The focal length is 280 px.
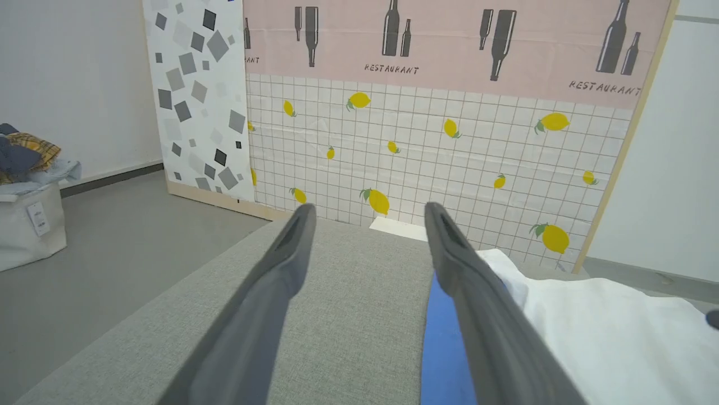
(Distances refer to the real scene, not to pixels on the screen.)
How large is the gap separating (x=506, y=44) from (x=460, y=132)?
271mm

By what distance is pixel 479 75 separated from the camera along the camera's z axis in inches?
32.24

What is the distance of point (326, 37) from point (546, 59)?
67.5 cm

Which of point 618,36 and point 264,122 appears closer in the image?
point 618,36

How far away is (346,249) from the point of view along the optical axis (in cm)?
46.0

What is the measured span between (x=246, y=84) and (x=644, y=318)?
1257mm

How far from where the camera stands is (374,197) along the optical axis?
3.503 ft

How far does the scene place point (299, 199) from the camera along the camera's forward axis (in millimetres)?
1194

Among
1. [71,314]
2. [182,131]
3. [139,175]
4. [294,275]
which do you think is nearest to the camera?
[294,275]

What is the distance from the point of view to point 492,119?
84.3 centimetres

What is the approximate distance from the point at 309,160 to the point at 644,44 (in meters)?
1.066

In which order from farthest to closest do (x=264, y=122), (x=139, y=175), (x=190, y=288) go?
(x=139, y=175) > (x=264, y=122) > (x=190, y=288)

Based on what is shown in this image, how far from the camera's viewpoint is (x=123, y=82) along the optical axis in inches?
59.51

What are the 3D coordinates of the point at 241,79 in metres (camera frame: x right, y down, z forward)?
(-0.458, -0.449, 1.089)

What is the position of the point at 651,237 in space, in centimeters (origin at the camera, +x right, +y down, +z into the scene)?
(107.4, 16.5, 94.9)

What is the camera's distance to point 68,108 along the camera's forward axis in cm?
132.6

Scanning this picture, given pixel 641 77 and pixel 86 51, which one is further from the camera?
pixel 86 51

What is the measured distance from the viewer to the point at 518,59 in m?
0.773

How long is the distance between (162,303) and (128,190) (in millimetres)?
1664

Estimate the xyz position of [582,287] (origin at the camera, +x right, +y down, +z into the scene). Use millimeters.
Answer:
(316, 134, 374)

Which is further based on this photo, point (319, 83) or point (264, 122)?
point (264, 122)

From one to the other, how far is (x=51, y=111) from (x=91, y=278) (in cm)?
97.5

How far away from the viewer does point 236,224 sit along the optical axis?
1278 millimetres
